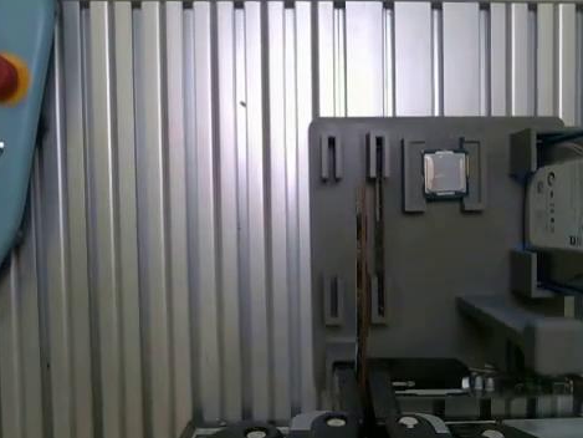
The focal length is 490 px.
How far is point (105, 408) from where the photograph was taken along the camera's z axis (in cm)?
39.8

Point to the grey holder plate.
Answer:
[425, 290]

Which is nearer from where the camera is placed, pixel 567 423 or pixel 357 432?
pixel 357 432

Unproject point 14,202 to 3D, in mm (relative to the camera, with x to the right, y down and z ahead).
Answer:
(-200, -12, 368)

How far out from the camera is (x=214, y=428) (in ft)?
1.26

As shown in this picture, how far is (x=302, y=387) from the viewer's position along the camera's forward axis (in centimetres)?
39.3

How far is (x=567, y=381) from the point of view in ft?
1.02

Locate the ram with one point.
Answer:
[362,265]

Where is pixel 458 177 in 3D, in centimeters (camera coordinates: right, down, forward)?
(12.8, -3.2, 37.1)

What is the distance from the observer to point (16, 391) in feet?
1.31

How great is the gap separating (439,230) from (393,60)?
141mm

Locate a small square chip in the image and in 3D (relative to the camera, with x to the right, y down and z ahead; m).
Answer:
(445, 172), at (0.119, -0.036, 0.371)

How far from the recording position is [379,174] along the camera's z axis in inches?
14.59

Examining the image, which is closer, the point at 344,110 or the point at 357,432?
the point at 357,432

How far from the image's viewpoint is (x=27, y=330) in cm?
39.9

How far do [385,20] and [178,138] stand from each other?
0.19 metres

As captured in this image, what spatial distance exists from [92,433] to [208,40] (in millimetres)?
327

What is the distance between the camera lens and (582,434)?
375 mm

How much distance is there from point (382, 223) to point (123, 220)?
203 millimetres

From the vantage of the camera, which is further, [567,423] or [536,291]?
[567,423]
